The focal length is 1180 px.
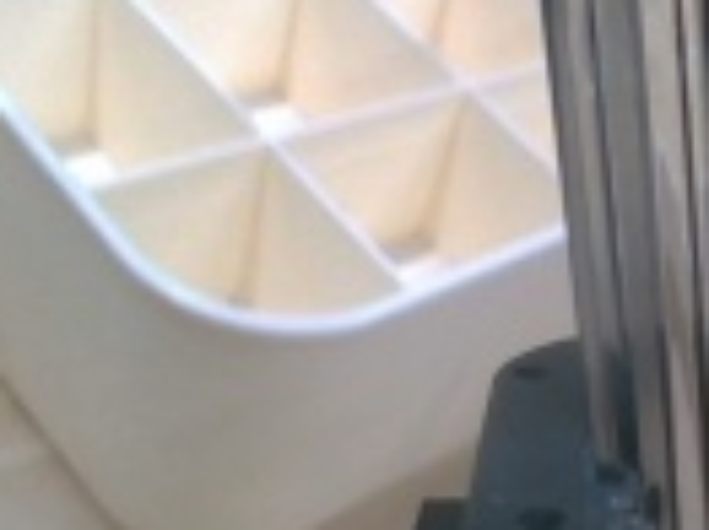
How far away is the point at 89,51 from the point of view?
291mm

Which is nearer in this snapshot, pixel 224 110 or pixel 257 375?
pixel 257 375

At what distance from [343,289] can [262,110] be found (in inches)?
4.08

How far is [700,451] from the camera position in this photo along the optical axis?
0.263 ft

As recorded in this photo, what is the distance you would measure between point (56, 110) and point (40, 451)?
0.089 metres

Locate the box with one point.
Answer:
(257, 121)

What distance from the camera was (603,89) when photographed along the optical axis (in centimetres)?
7.4

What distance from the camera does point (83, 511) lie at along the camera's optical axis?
23.9cm

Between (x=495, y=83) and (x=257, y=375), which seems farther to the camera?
(x=495, y=83)

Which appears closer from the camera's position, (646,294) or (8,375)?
(646,294)

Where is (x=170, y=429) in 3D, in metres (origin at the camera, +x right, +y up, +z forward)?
(-0.030, -0.028, 0.204)

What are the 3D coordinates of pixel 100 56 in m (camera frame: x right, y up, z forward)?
(-0.056, 0.047, 0.292)

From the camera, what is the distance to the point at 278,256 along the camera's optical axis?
0.259 m

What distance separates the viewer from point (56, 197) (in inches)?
7.57

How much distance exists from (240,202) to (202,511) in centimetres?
6.8

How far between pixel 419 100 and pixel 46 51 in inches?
3.29

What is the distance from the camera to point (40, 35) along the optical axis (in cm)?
28.2

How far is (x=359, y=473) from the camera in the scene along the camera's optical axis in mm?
234
